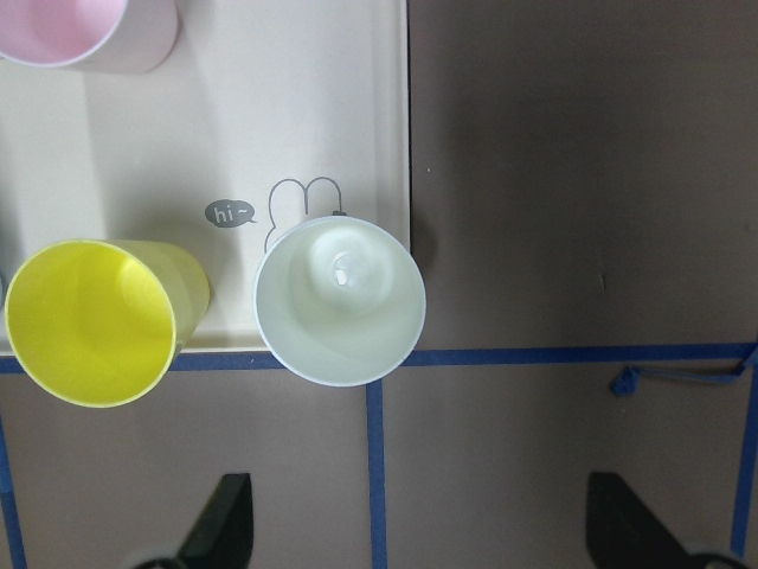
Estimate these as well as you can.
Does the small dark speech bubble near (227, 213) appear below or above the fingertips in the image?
Above.
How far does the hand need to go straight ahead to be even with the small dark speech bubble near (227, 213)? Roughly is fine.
17 cm.
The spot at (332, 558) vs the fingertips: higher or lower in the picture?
Lower.
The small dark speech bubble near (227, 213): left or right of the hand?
Left.
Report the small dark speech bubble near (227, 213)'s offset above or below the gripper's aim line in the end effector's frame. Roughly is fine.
Up: 8 cm.
